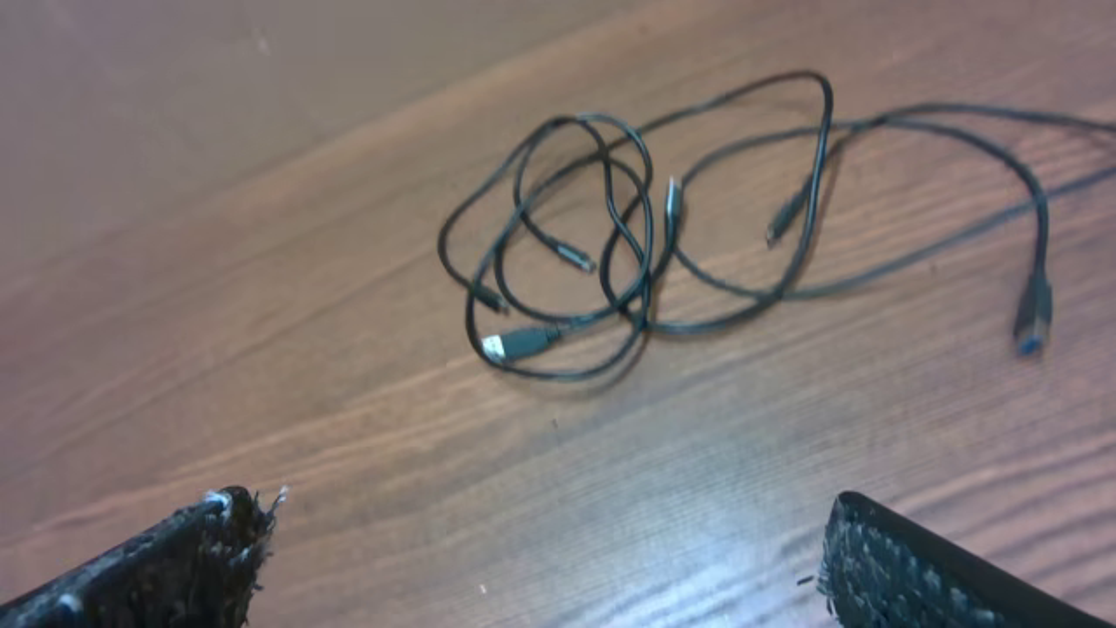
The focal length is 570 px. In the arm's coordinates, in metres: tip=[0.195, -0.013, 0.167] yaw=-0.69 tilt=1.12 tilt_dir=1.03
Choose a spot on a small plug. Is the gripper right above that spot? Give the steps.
Small plug: pixel (1036, 304)
Where the gripper would land: below the picture
Gap right in the picture ≈ 0.185 m
Gap up in the picture ≈ 0.136 m
Picture right, in the arm's axes = (cos(yaw), sin(yaw)) = (cos(-0.69), sin(-0.69)) = (0.771, -0.637)
Picture up, in the arm's axes = (-sin(yaw), cos(yaw)) = (0.637, 0.771)
Move = gap right · picture right + gap up · picture up = 0.185 · (0.771, -0.637) + 0.136 · (0.637, 0.771) = (0.229, -0.013) m
Target = tip + move = (0.195, -0.013) + (0.229, -0.013) = (0.424, -0.026) m
Distance to move = √(0.229² + (-0.013)²) = 0.229 m
Lined up (within 0.02 m)? 0.229 ≥ 0.02, so no
